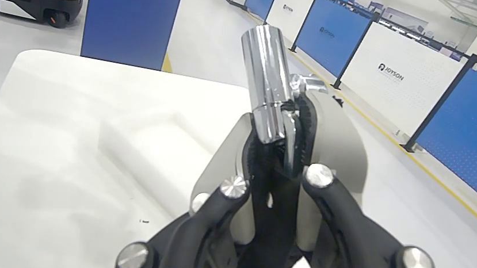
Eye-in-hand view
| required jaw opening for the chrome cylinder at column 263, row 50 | 1.7 cm. |
